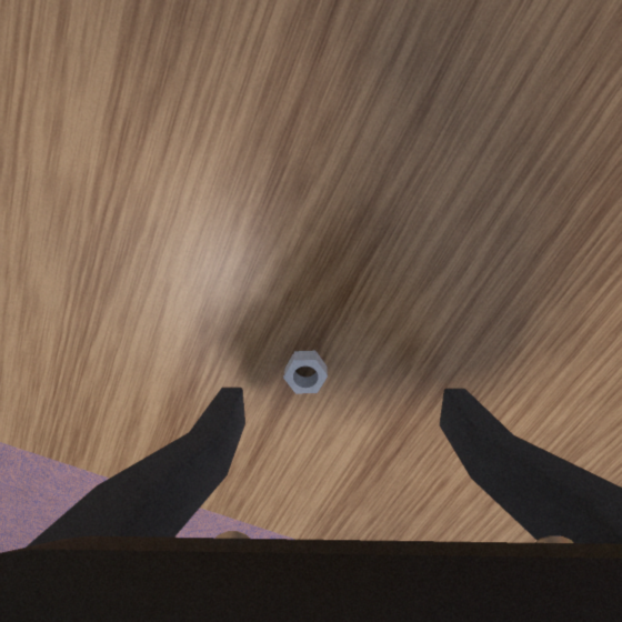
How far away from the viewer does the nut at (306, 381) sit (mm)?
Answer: 107
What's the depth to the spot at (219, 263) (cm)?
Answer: 10
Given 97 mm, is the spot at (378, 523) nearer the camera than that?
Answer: No.
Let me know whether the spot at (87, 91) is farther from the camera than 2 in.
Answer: Yes.
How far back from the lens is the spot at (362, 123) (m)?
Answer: 0.08
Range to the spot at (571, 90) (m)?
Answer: 0.08
